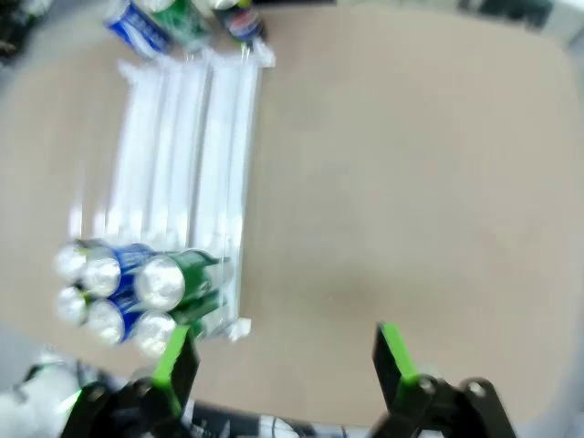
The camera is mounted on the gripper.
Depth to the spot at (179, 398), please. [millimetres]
The depth is 101 mm.
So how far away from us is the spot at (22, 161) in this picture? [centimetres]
I'd estimate 52 cm.
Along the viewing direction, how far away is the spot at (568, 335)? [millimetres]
336 mm, roughly.
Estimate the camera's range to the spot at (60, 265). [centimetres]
I'd estimate 34 cm.
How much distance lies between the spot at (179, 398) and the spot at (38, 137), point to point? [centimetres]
approx 67 cm
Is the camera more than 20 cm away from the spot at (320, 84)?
Yes
